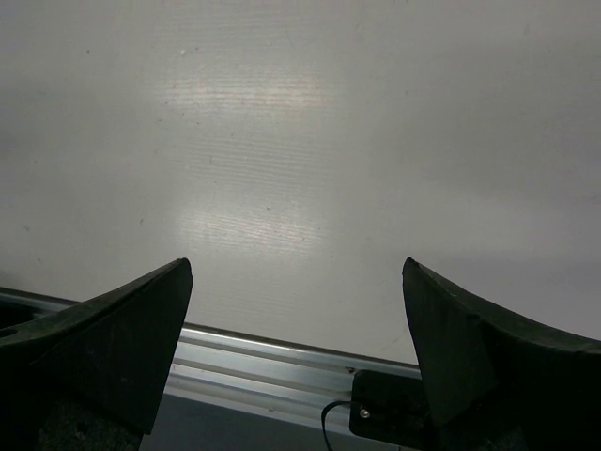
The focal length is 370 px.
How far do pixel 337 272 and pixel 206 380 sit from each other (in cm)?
20.3

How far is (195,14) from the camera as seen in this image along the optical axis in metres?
0.337

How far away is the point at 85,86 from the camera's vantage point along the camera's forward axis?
380mm

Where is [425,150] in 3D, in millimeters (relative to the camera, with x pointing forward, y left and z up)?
(312, -100, 62)

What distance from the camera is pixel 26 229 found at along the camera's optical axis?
0.439 meters

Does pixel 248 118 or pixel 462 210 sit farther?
pixel 248 118

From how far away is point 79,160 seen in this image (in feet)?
1.313

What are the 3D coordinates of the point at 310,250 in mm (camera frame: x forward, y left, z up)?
(356, -2, -26)

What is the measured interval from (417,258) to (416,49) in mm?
177

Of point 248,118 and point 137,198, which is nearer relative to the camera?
point 248,118

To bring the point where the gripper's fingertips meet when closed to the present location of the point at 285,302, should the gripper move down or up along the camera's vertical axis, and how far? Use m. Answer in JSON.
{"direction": "down", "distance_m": 0.061}

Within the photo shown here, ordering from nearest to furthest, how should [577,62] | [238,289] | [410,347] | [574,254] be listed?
[577,62] → [574,254] → [410,347] → [238,289]

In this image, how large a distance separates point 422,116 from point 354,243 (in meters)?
0.125

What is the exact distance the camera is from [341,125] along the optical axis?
32.5 cm

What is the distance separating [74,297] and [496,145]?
0.483 m

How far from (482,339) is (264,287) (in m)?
0.309

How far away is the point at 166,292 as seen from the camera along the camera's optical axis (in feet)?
0.409

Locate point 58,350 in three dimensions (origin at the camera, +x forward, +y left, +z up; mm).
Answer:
(71, 49, -25)

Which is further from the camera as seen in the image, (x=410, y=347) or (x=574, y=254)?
(x=410, y=347)

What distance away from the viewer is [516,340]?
7.0 cm

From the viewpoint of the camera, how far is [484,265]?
0.319 m

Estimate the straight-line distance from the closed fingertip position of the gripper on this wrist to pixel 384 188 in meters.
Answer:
0.199

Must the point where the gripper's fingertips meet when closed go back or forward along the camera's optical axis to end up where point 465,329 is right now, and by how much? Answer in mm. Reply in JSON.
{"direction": "back", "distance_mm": 61}

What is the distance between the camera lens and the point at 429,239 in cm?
32.6

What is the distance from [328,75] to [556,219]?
0.224 metres

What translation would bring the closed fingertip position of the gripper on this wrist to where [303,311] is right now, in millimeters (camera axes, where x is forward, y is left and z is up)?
(221, -1, -69)

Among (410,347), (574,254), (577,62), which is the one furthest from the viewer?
(410,347)
